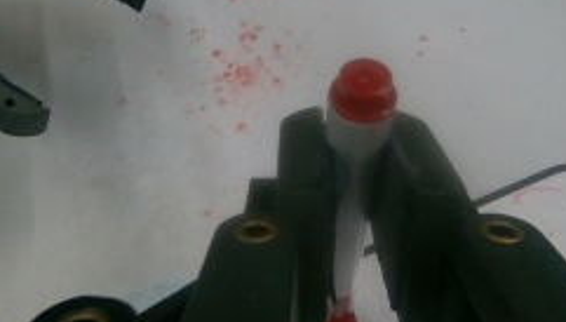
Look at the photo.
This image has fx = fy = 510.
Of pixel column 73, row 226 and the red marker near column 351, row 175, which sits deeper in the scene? That's pixel column 73, row 226.
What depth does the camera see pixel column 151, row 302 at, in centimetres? I'd estimate 18.3 cm.
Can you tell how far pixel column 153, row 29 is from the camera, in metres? Approximately 0.268 m.
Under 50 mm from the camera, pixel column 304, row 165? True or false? false
